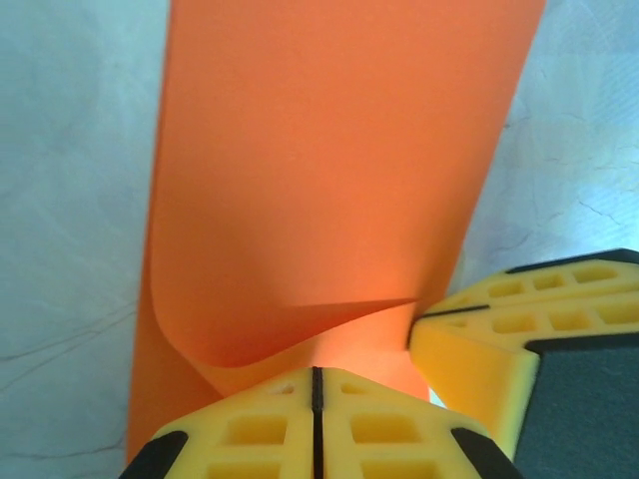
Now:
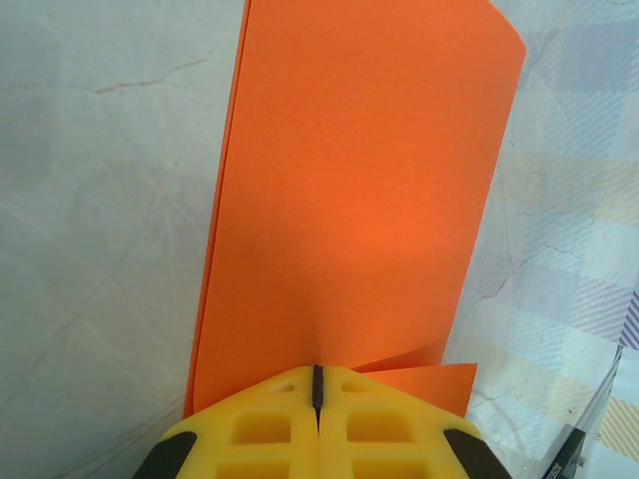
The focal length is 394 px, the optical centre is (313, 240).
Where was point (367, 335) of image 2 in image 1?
[364, 265]
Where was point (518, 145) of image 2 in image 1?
[551, 77]
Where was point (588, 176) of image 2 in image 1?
[637, 129]
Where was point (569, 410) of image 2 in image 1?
hidden
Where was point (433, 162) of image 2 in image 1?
[445, 78]
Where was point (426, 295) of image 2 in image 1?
[434, 232]
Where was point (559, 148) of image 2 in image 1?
[602, 90]
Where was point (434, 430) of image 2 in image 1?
on the gripper
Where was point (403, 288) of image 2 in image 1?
[407, 219]
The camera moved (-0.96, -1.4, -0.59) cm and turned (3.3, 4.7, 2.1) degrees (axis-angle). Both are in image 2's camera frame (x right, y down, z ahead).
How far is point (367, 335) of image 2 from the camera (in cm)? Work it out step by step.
Same point in image 1: (364, 265)
Lens distortion: small
With the camera's turn undone = (364, 265) rotated by (-3.3, -4.7, -2.1) degrees = (333, 286)
Shift in y = 286 - 335 = -49 px
Pixels from centre = 286 - 240 = 46 px
Depth = (focal length * move down - pixels from centre * move ahead) / shift = (394 * (-1.4) - 46 * (-0.59)) / (-49) = (-551.6 - (-27.14)) / (-49) = -524.46 / (-49) = 10.7 cm
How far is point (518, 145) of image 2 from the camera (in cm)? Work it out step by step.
Same point in image 1: (551, 77)
Lens distortion: small
With the camera's turn undone = (551, 77) rotated by (-3.3, -4.7, -2.1) degrees = (499, 102)
Shift in y = 102 - 145 = -43 px
Pixels from centre = 102 - 240 = -138 px
Depth = (focal length * move down - pixels from centre * move ahead) / shift = (394 * (-1.4) - (-138) * (-0.59)) / (-43) = (-551.6 - 81.42) / (-43) = -633.02 / (-43) = 14.7 cm
